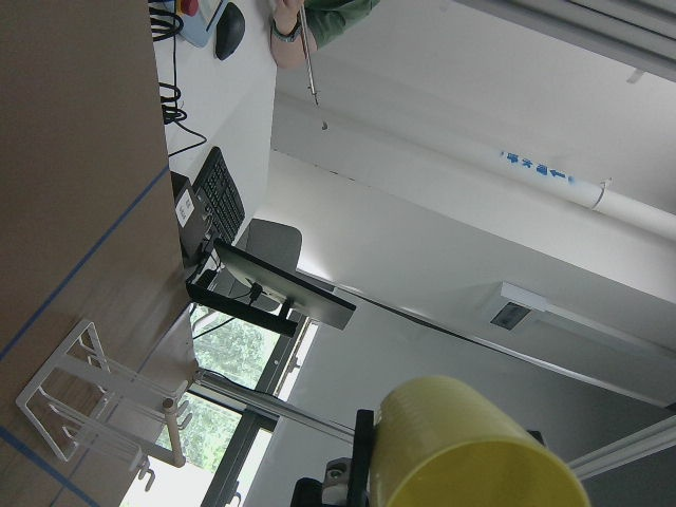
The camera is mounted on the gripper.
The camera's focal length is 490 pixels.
point (105,209) camera range: 62.3 centimetres
point (439,170) depth: 248.0 centimetres
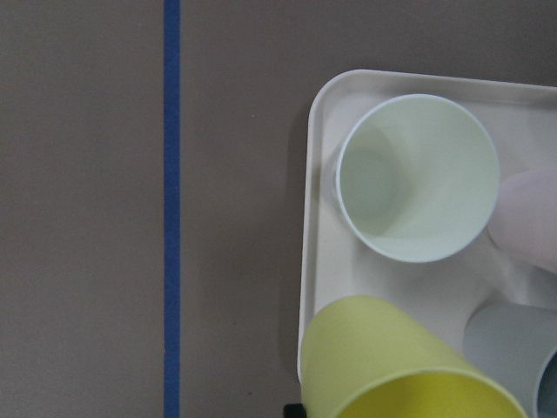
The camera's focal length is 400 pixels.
point (440,285) camera range: 27.5 centimetres
point (493,135) depth: 27.5 centimetres
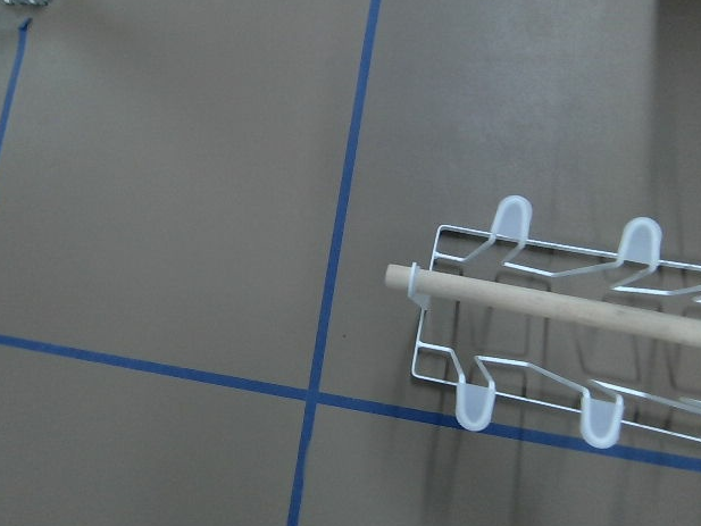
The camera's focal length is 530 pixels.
point (469,369) camera range: 43.8 centimetres
point (576,390) depth: 41.9 centimetres
